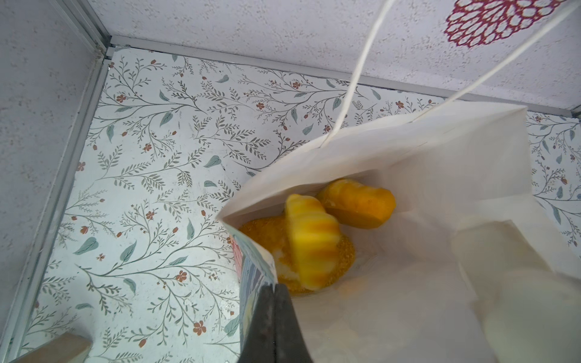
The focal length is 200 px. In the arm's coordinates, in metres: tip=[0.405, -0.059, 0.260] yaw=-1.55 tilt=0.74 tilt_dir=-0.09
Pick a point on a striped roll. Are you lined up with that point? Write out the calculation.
Striped roll: pixel (311, 248)
Going straight down, the gripper lands at: (255, 256)
Gap right in the image ~ 0.048 m
Gap up in the image ~ 0.017 m
Image right, in the arm's axes = (cos(yaw), sin(yaw)) = (cos(-1.55), sin(-1.55)) = (0.021, -1.000)
Image up, in the arm's axes = (-sin(yaw), cos(yaw)) = (1.000, 0.021)
Move = gap right * image right + gap up * image up = 0.048 * (0.021, -1.000) + 0.017 * (1.000, 0.021) = (0.018, -0.048) m
Goal = tip + move = (0.405, -0.059) + (0.018, -0.048) = (0.423, -0.107) m
Length of the move = sqrt(0.018**2 + (-0.048)**2) = 0.051 m
Lined up (within 0.02 m)? 0.051 >= 0.02, so no
